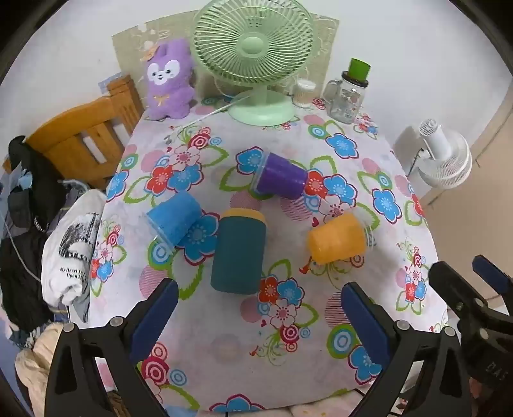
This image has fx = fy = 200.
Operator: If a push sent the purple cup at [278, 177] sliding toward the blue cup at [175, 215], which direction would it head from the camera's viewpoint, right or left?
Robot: Left.
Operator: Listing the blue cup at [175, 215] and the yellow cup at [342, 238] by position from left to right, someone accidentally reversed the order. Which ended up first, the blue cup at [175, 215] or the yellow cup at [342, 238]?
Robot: The yellow cup.
